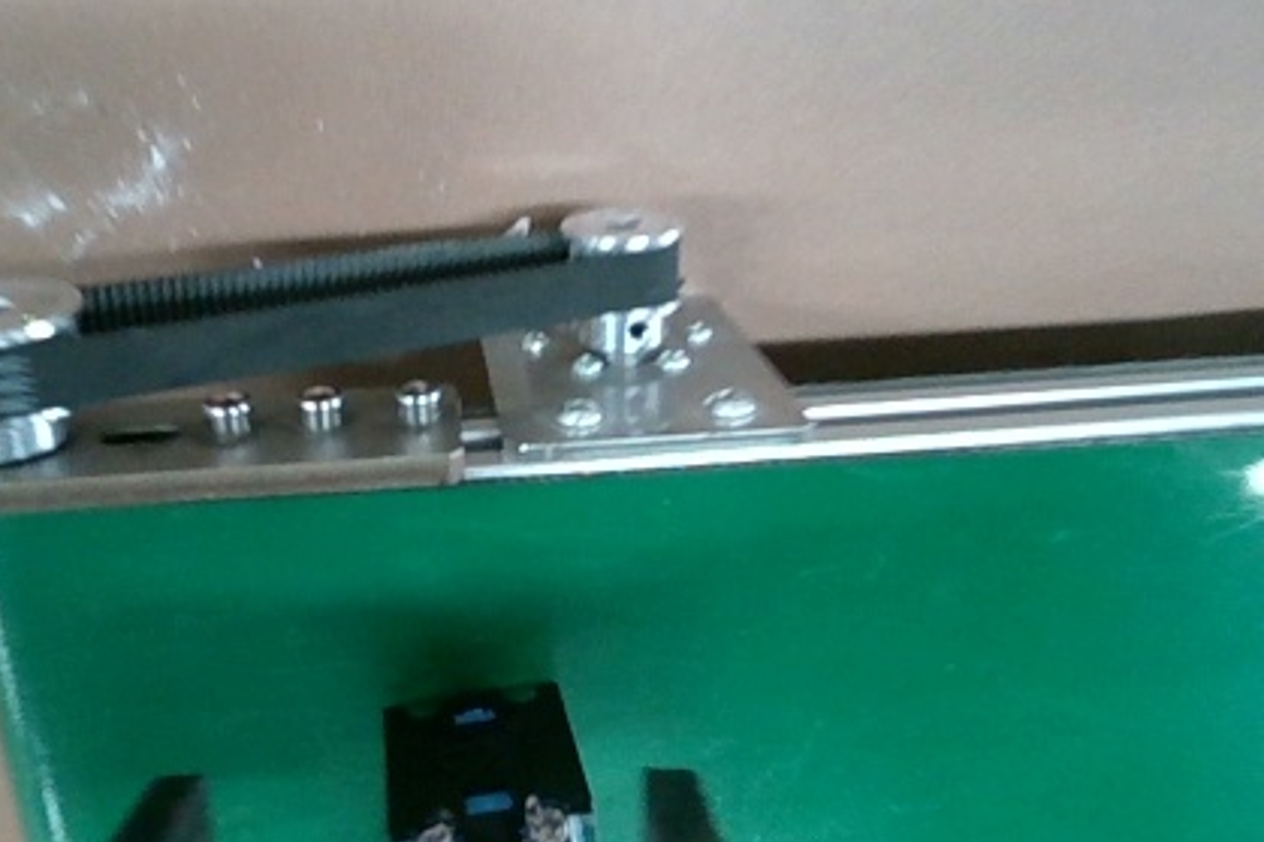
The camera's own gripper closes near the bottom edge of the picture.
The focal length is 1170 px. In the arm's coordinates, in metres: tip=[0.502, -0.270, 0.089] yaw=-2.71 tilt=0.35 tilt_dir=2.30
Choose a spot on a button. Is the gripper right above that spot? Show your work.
Button: at (487, 792)
Where the gripper would land: (427, 823)
Error right in the picture ≈ 0.009 m
Error up in the picture ≈ -0.001 m
Picture right, in the arm's axes = (cos(yaw), sin(yaw)) = (cos(-2.71), sin(-2.71)) = (-0.908, -0.418)
Picture up, in the arm's axes = (-sin(yaw), cos(yaw)) = (0.418, -0.908)
Move = error right × picture right + error up × picture up = 0.009 × (-0.908, -0.418) + (-0.001) × (0.418, -0.908) = (-0.009, -0.003) m
Goal = tip + move = (0.502, -0.270) + (-0.009, -0.003) = (0.493, -0.273) m
Distance to move = √((-0.009)² + (-0.003)²) = 0.009 m
Lined up (within 0.02 m)? 0.009 < 0.02, so yes
